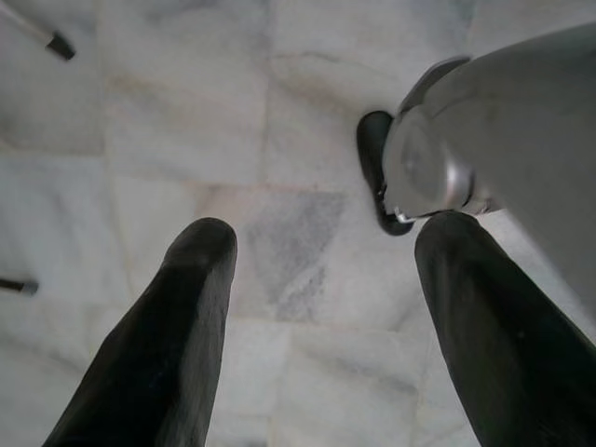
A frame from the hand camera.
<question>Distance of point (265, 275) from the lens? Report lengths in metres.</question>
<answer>0.633 m</answer>
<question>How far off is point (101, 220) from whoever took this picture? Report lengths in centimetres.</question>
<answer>63.6 cm</answer>
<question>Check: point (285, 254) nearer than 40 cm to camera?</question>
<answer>no</answer>
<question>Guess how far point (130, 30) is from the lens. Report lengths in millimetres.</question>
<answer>542 mm</answer>
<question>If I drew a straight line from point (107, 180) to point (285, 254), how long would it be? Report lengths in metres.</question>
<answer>0.320 m</answer>
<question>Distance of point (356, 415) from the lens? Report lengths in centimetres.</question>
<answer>70.9 cm</answer>
